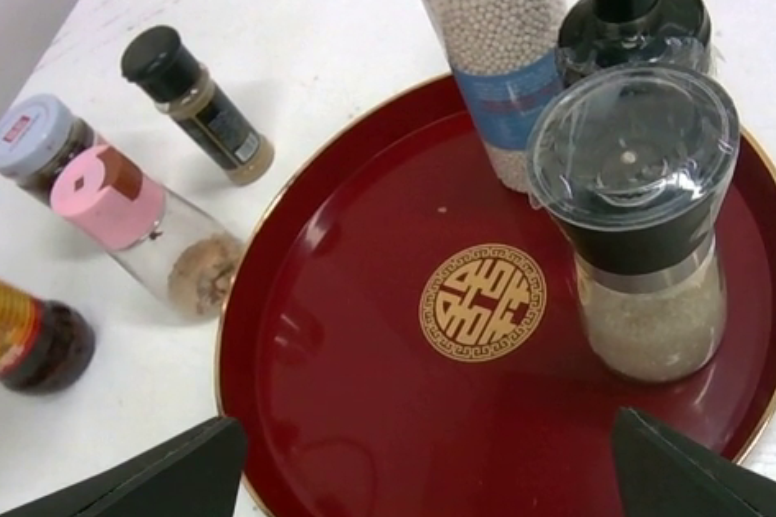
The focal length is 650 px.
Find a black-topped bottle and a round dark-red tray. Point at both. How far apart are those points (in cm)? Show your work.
Black-topped bottle: pixel (639, 17), depth ≈ 22.8 cm
Round dark-red tray: pixel (435, 465), depth ≈ 31.3 cm
Difference across the image ≈ 19.0 cm
Depth difference = 31.3 − 22.8 = 8.5 cm
Total distance = √(difference across the image² + depth difference²) = √(19.0² + 8.5²) = 20.8 cm
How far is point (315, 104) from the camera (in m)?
0.47
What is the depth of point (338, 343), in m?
0.36
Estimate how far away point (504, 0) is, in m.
0.25
